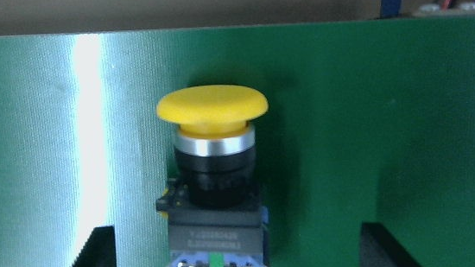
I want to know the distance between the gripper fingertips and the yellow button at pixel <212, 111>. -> The gap is 2.2in.
